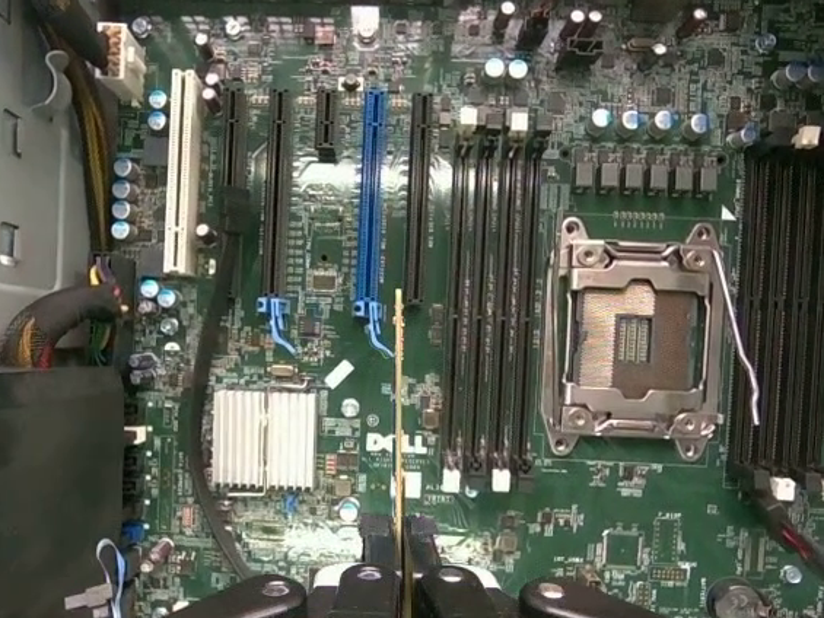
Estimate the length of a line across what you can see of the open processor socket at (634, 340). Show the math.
Real size: about 8.4 cm
Endpoints: (630, 438), (639, 243)
Apparent size = sqrt((639 - 630)^2 + (438 - 243)^2) = 195 px
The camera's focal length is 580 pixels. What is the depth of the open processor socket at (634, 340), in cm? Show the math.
Distance = focal length * real size / apparent size = 580 * 8.4 / 195 = 25.0 cm
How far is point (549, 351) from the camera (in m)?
0.249
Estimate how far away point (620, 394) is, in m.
0.245
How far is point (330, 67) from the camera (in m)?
0.252
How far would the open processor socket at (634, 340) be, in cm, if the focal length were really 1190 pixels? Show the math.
Distance = focal length * real size / apparent size = 1190 * 8.4 / 195 = 51.3 cm
